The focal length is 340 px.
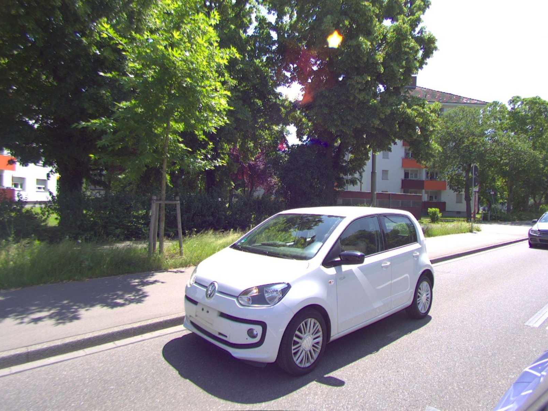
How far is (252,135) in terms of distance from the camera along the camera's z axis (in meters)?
22.0

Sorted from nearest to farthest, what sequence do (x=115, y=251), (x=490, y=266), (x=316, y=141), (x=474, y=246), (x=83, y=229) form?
(x=115, y=251), (x=490, y=266), (x=83, y=229), (x=474, y=246), (x=316, y=141)

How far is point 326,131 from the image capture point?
18.3 m

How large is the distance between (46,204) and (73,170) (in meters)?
2.87

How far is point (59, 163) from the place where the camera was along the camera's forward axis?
12.2m

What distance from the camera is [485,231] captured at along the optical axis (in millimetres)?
18479

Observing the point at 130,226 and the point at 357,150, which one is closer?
the point at 130,226

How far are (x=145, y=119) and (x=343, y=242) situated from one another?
15.7 feet

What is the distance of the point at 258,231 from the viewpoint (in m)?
4.48

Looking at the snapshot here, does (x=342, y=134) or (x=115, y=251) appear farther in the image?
(x=342, y=134)

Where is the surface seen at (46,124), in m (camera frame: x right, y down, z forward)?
(-8.24, -2.82, 11.98)

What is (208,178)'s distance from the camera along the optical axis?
2026 centimetres

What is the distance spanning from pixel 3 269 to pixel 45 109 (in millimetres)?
5065

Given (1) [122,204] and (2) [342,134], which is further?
(2) [342,134]

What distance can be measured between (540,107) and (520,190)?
8308 millimetres

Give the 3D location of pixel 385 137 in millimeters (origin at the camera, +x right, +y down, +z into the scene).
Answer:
(5596, -3311, 17247)

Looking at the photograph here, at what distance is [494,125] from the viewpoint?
32888 mm

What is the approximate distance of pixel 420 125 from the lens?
1678 cm

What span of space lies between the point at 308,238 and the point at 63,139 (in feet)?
35.3

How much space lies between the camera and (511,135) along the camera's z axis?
35423 mm

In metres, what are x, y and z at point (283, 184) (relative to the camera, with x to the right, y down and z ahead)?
(0.45, -0.99, 16.55)

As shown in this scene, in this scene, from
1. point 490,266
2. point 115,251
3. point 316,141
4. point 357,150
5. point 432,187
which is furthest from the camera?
point 432,187

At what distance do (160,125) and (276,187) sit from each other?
31.2 ft
